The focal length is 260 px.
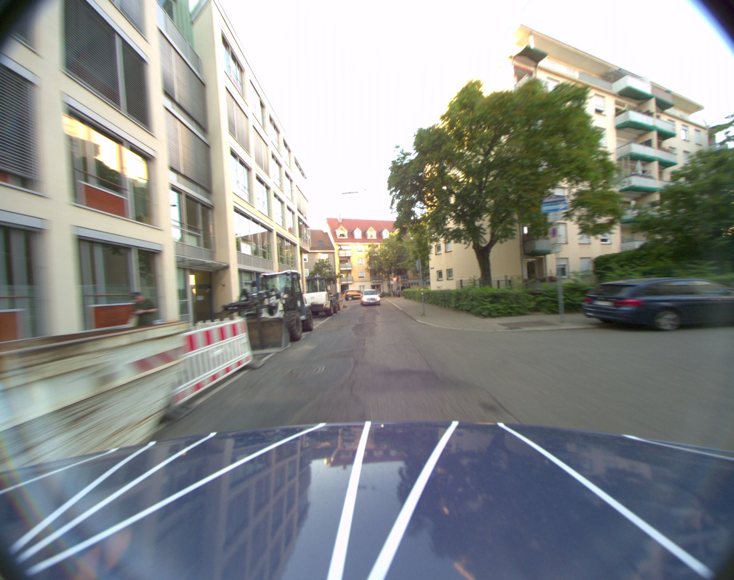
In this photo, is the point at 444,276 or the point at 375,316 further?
the point at 444,276

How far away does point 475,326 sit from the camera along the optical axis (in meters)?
10.1

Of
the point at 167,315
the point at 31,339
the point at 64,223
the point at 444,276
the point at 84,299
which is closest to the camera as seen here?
the point at 31,339

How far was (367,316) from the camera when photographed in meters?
16.7

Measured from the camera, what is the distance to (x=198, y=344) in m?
4.18

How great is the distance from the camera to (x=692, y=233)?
1236 centimetres

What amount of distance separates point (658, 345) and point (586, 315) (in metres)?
2.29

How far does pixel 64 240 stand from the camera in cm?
603

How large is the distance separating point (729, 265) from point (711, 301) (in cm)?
1059

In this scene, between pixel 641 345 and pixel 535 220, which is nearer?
pixel 641 345

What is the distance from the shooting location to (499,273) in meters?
20.3

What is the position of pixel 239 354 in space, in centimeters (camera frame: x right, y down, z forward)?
(-267, 126, 532)

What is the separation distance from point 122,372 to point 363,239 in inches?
2184

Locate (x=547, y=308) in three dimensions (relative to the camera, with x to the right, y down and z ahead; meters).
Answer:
(7.52, 0.65, 10.80)

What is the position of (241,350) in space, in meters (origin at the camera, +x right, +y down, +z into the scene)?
(-2.62, 1.19, 5.35)

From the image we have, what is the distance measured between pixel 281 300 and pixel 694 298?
12003 mm

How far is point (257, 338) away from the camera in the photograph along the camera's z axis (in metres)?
7.53

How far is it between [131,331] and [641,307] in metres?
13.9

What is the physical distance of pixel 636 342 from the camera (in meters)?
6.61

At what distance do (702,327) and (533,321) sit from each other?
403 cm

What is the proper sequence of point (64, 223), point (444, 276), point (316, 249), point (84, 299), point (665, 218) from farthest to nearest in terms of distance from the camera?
1. point (316, 249)
2. point (444, 276)
3. point (665, 218)
4. point (84, 299)
5. point (64, 223)

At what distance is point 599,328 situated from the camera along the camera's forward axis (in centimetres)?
844

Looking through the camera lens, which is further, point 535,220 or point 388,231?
point 388,231
